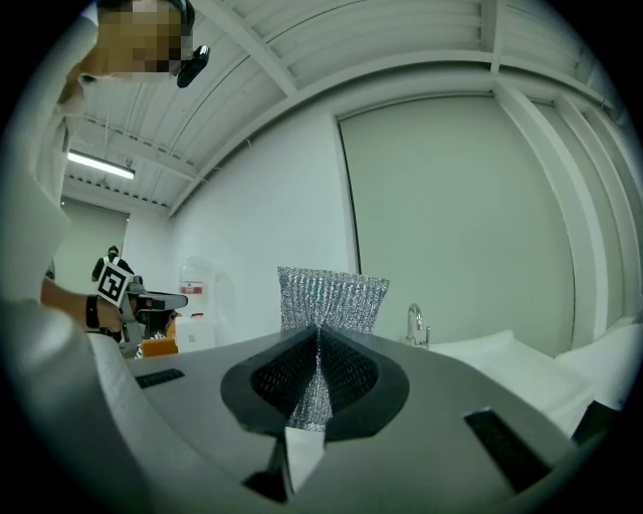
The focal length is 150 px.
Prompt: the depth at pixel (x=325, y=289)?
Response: About 0.122 m.

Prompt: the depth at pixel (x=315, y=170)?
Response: About 0.921 m.

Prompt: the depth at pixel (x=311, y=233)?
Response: About 0.862 m.

